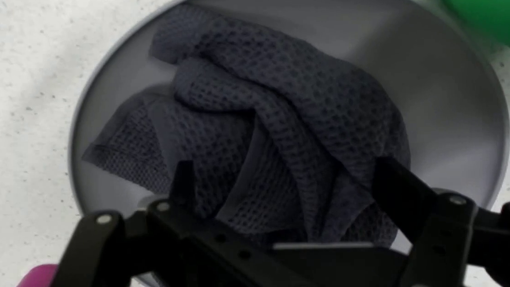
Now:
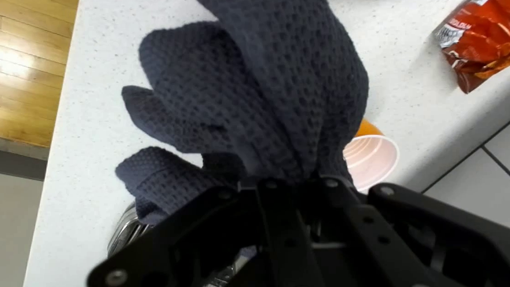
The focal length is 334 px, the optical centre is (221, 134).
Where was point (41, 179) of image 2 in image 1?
out of view
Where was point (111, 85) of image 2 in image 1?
out of view
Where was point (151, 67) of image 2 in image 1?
moved
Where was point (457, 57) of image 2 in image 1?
out of view
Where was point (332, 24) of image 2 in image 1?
moved
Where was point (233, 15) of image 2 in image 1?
moved
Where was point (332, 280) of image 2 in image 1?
on the gripper
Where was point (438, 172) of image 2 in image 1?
out of view
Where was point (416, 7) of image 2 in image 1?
out of view
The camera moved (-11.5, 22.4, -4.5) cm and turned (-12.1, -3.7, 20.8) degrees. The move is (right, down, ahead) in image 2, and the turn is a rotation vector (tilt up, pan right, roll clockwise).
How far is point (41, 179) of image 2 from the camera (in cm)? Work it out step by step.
Match in image 1: out of view, so can't triangulate
Estimated depth ≈ 148.3 cm
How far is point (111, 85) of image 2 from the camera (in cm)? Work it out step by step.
Match in image 1: out of view, so can't triangulate
Estimated depth ≈ 40.0 cm
